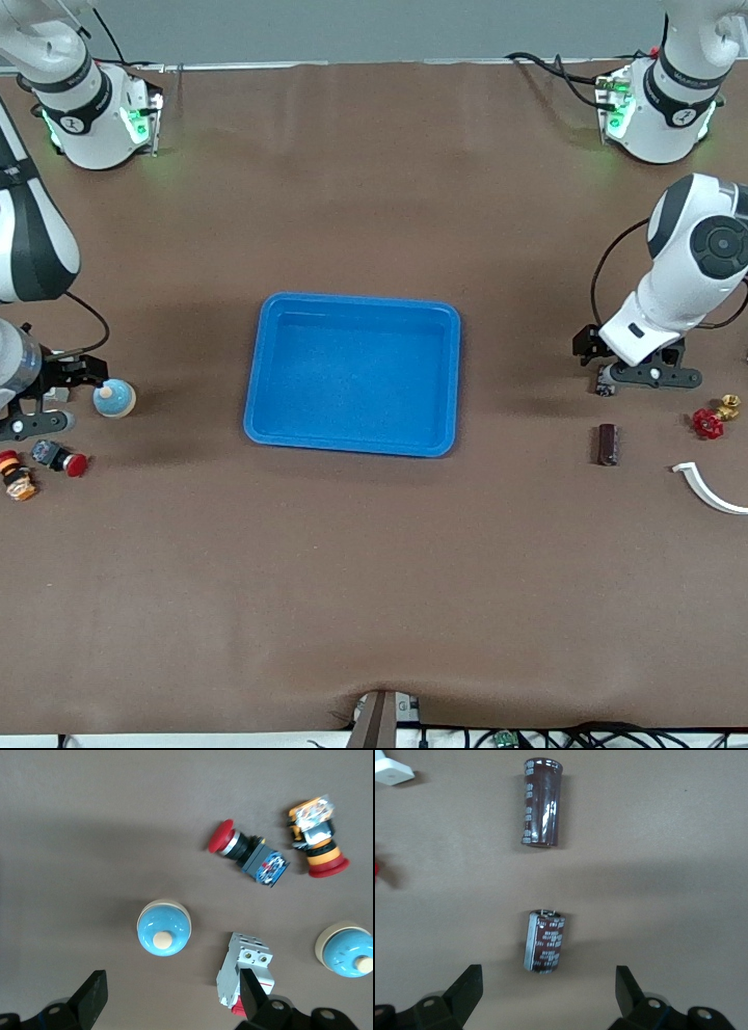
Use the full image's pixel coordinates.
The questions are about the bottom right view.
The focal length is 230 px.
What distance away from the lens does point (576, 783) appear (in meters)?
0.190

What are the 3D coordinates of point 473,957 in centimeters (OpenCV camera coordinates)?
(-8.3, 6.0, 20.8)

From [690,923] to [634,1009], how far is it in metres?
0.140

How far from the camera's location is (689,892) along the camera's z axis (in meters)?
0.204

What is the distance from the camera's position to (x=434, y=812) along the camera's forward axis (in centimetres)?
19.0

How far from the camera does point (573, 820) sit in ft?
0.635

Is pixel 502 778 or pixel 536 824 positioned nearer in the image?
pixel 536 824

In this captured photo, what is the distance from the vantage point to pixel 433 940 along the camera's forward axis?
0.671ft

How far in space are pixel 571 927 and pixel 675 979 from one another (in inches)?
4.46

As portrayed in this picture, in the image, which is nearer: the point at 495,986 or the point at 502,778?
the point at 502,778

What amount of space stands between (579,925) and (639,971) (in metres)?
0.073

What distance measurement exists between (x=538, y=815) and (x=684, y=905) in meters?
0.152

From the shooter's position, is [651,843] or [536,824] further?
[651,843]

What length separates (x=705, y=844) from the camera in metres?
0.199

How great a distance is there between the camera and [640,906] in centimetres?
20.5

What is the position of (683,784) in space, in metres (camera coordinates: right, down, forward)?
(0.103, -0.093, 0.191)

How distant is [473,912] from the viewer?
0.202 m

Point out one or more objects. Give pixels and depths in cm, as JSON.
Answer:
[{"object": "smaller capacitor", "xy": [545, 941], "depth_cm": 17.8}]
